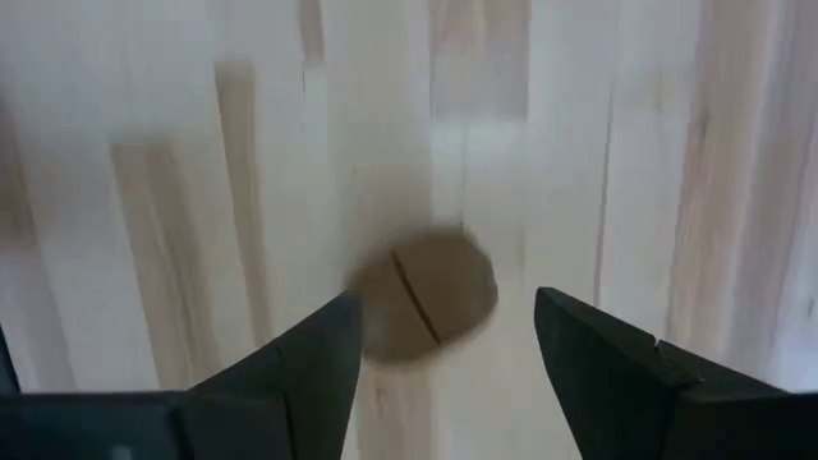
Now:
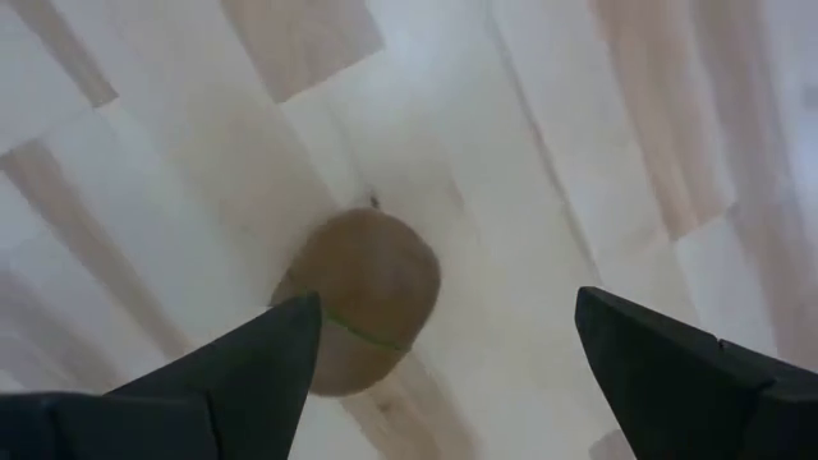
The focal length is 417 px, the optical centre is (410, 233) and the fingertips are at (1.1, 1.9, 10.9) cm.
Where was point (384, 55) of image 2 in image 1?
[522, 126]
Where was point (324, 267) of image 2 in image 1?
[421, 263]
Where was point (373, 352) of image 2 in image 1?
[424, 335]
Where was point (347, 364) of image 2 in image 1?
[399, 337]
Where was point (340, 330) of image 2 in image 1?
[410, 309]
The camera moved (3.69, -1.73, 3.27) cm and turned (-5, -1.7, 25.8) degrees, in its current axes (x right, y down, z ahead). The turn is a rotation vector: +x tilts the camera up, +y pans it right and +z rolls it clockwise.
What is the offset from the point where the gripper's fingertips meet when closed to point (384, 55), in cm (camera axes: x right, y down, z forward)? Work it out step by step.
Same point in image 1: (522, 126)
Lens distortion: small
Without the rotation = (522, 126) rotated by (5, 1.7, -25.8) degrees = (470, 44)
Disparity in x = 470 - 384 = 86 px
Pixels from centre = 470 - 410 = 60 px
Depth = (focal length * move right - pixels from centre * move ahead) / disparity = (417 * 3.69 - 60 * 3.27) / 86 = (1538.73 - 196.2) / 86 = 1342.53 / 86 = 15.6 cm
Right of the camera = (x - centre x) * depth / focal length = (384 - 410) * 15.6 / 417 = -1.0 cm
Down from the camera = (y - centre y) * depth / focal length = (55 - 233) * 15.6 / 417 = -6.7 cm
From the fingertips = (right, down, depth) - fingertips = (-1.0, -6.7, 15.6) - (1.1, 1.9, 10.9) = (-2.1, -8.6, 4.7) cm
Would closing now pinch that exact spot? no
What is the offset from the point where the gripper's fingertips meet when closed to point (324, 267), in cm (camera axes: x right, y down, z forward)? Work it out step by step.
Same point in image 1: (421, 263)
Lens distortion: small
Without the rotation = (421, 263) rotated by (5, 1.7, -25.8) degrees = (437, 217)
Disparity in x = 437 - 324 = 113 px
Pixels from centre = 437 - 410 = 27 px
Depth = (focal length * move right - pixels from centre * move ahead) / disparity = (417 * 3.69 - 27 * 3.27) / 113 = (1538.73 - 88.29) / 113 = 1450.44 / 113 = 12.8 cm
Right of the camera = (x - centre x) * depth / focal length = (324 - 410) * 12.8 / 417 = -2.6 cm
Down from the camera = (y - centre y) * depth / focal length = (267 - 233) * 12.8 / 417 = 1.0 cm
From the fingertips = (right, down, depth) - fingertips = (-2.6, 1.0, 12.8) - (1.1, 1.9, 10.9) = (-3.7, -0.9, 1.9) cm
Would closing now pinch that exact spot? no
